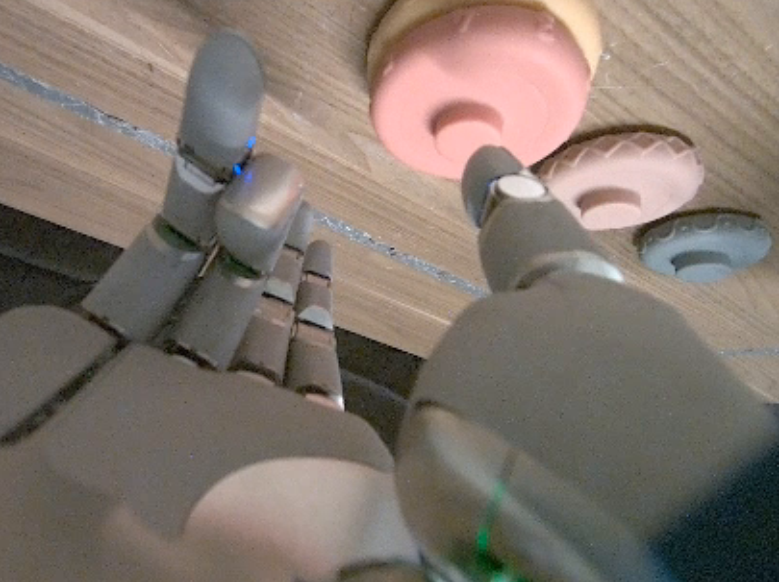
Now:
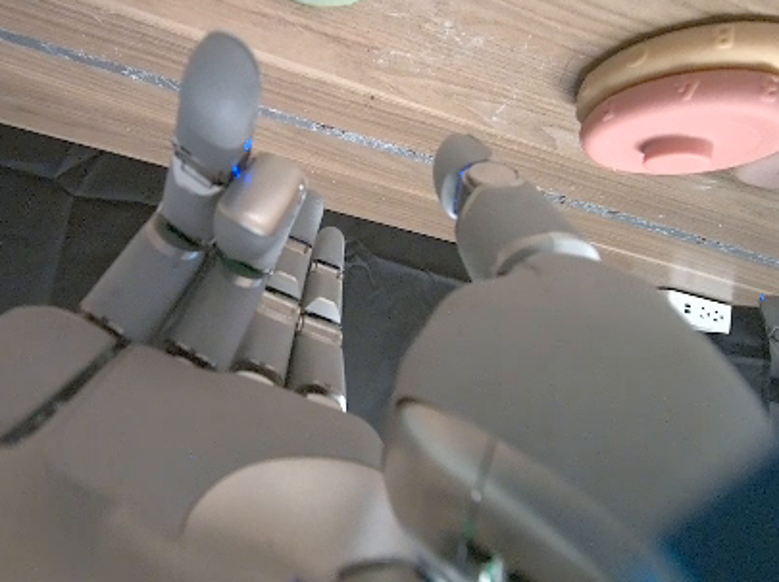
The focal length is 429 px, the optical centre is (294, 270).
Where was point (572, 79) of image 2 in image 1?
[359, 49]
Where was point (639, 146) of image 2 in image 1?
[429, 122]
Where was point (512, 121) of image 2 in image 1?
[316, 122]
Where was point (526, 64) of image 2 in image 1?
[306, 17]
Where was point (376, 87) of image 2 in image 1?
[148, 47]
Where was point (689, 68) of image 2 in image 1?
[465, 4]
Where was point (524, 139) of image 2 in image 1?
[334, 153]
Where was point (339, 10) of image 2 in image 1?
out of view
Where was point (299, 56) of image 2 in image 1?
out of view
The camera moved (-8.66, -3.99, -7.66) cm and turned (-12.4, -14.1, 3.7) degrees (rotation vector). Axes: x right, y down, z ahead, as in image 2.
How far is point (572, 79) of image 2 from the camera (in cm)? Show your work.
In image 1: (359, 49)
Lens distortion: small, but non-square pixels can throw off triangulation
Estimated depth ~ 24.1 cm
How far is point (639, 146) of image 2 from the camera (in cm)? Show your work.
In image 1: (429, 122)
Lens distortion: small, but non-square pixels can throw off triangulation
Estimated depth ~ 22.4 cm
